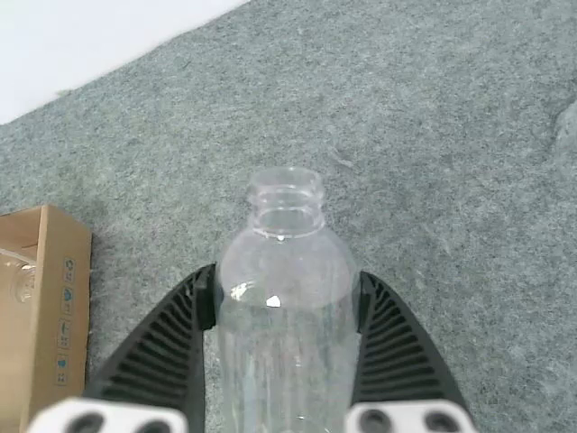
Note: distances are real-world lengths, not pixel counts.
The direct distance between point (x=114, y=413) and point (x=182, y=133) works out to 35.9 cm.
The distance from the camera to point (x=167, y=174) exceeds that to point (x=114, y=413) by 30.8 cm.
The estimated distance from point (x=167, y=174) to point (x=370, y=179) is 18.9 cm.
